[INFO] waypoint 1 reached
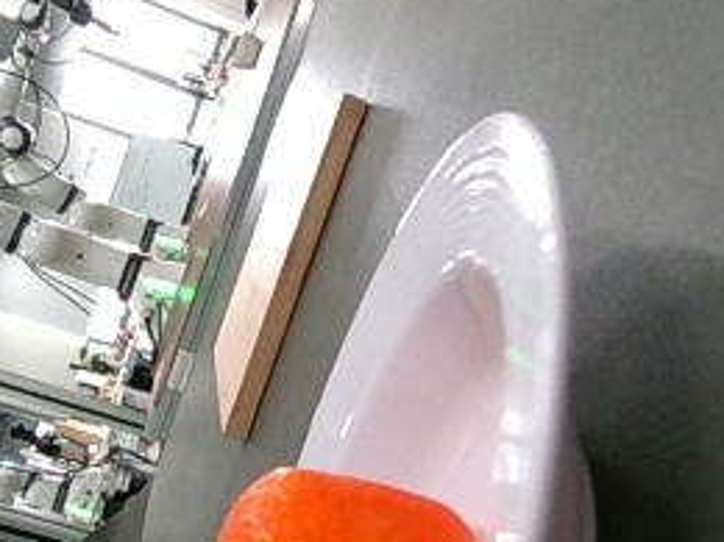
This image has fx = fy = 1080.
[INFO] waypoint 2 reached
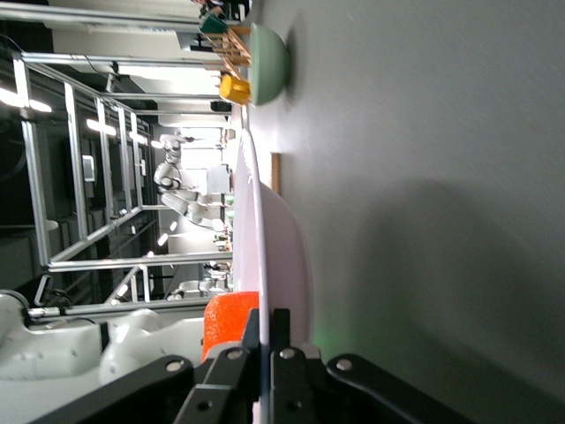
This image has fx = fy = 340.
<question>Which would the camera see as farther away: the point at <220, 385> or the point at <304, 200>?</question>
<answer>the point at <304, 200></answer>
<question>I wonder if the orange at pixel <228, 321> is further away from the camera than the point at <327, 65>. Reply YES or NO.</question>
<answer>NO</answer>
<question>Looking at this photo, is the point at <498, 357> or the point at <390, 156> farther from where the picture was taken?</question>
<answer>the point at <390, 156></answer>
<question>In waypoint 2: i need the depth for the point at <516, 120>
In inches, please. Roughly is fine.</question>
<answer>5 inches</answer>
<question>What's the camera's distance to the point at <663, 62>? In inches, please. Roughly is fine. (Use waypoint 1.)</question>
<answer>10 inches</answer>
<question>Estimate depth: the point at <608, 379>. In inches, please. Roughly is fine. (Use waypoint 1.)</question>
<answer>9 inches</answer>
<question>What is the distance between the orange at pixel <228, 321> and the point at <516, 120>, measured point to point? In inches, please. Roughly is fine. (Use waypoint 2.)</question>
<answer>7 inches</answer>
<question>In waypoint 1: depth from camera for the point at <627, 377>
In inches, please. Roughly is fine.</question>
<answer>8 inches</answer>
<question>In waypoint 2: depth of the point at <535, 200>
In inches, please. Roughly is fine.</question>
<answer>5 inches</answer>
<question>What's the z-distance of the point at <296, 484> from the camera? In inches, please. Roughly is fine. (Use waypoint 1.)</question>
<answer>8 inches</answer>
